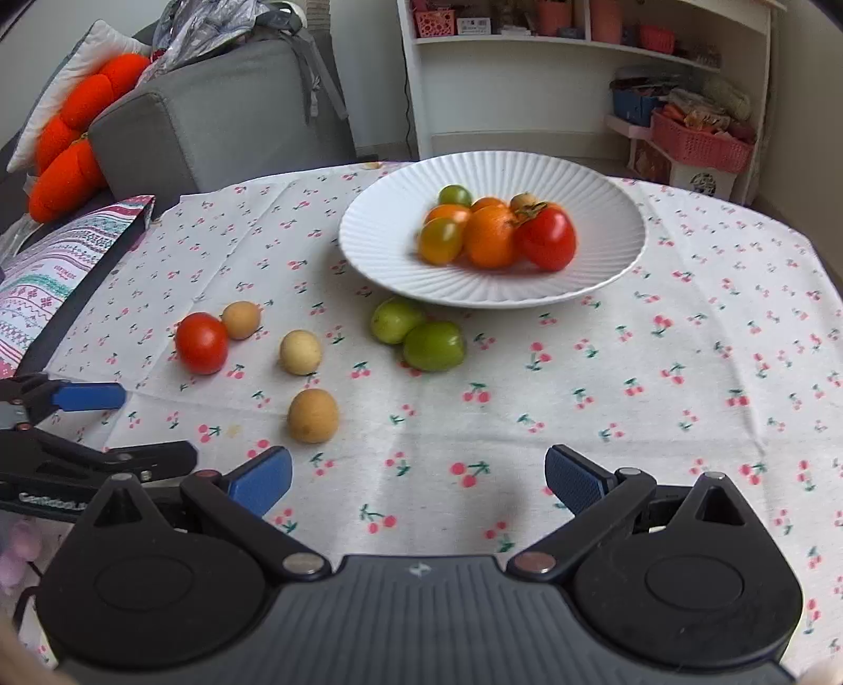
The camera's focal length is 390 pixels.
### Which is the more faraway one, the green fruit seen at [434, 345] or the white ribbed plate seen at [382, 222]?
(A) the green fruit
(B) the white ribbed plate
B

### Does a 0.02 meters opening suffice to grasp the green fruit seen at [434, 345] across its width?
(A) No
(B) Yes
A

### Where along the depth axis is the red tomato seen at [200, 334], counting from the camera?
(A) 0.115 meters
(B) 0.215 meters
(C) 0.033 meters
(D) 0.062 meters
B

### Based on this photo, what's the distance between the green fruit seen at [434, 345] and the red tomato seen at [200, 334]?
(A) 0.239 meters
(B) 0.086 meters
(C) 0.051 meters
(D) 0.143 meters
D

